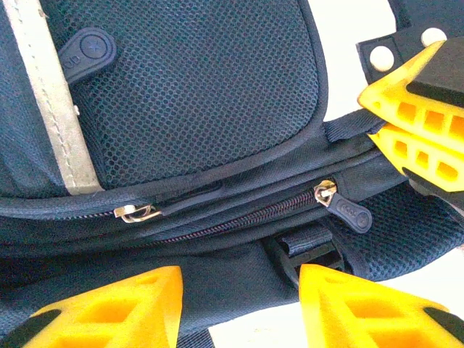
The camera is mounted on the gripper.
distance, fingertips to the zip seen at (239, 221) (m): 0.041
